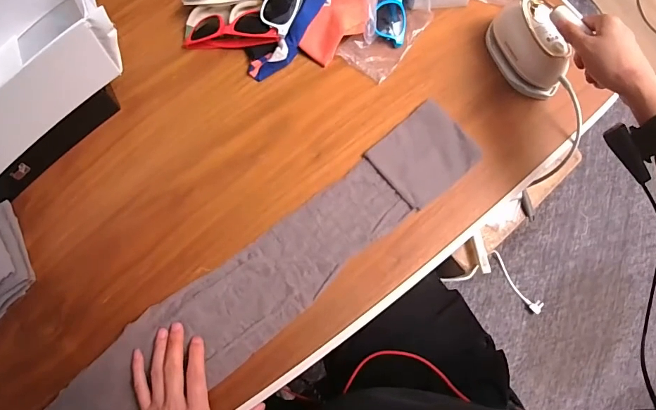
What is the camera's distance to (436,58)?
546 mm

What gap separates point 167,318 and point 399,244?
282 millimetres

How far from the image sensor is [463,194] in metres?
0.503

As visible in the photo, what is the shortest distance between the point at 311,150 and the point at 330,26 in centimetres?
16.6

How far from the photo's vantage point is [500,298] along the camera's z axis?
3.649 feet

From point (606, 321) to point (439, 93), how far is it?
1036 mm

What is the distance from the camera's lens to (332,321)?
46.6cm

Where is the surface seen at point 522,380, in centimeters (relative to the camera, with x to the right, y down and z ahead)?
(52.6, 50.5, 105.2)

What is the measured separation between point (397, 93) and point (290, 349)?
337mm

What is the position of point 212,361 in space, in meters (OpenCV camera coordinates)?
(-0.133, 0.175, 0.454)

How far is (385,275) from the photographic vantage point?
0.479 meters

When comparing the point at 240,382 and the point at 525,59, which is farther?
the point at 525,59

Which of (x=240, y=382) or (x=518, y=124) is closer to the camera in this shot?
(x=240, y=382)

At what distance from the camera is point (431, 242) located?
48.9 cm

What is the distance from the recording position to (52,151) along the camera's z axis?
1.650 feet

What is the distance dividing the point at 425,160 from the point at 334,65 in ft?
0.567

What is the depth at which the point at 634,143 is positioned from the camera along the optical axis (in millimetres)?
367

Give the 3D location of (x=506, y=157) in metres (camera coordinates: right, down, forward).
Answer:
(0.227, -0.060, 0.520)

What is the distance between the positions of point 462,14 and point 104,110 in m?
0.522

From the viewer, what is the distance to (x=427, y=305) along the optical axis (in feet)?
2.019
